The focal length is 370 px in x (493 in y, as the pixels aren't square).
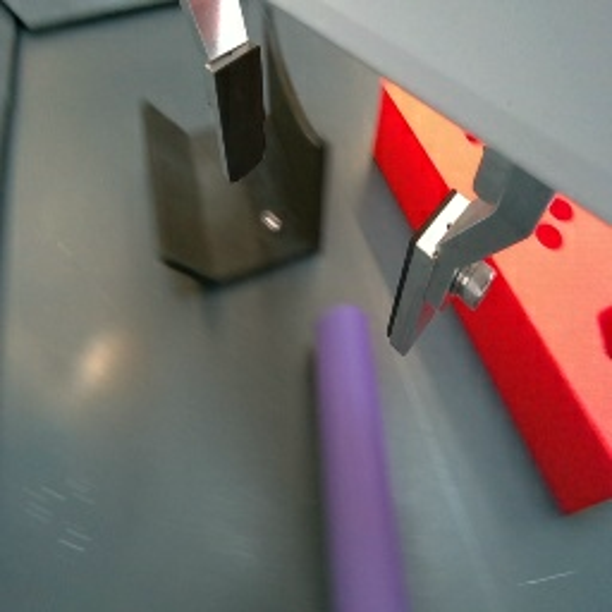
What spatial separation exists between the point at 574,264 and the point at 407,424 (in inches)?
4.47

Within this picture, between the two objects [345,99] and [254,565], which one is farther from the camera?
[345,99]

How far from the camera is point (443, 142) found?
24.3cm

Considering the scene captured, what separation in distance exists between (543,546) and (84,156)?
14.85 inches

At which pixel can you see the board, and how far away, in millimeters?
(505, 300), 204 millimeters

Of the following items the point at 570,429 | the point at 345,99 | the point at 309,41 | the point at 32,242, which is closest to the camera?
the point at 570,429

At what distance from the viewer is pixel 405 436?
216 millimetres

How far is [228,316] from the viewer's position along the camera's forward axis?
0.248 metres

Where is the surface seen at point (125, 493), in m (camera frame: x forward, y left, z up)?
(0.202, 0.095, -0.077)

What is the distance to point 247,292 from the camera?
0.255 meters

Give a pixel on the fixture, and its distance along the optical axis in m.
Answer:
(228,204), 0.278 m

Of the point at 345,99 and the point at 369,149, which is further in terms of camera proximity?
the point at 345,99

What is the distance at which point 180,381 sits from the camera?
0.229m

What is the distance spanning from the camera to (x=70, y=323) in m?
0.245

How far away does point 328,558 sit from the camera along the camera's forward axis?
19.0 centimetres

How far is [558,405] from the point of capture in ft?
0.607

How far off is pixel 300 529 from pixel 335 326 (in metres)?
0.084

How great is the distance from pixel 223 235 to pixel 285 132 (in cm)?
7.4

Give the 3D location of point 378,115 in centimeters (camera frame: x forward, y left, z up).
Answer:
(28.4, -6.1, 10.9)
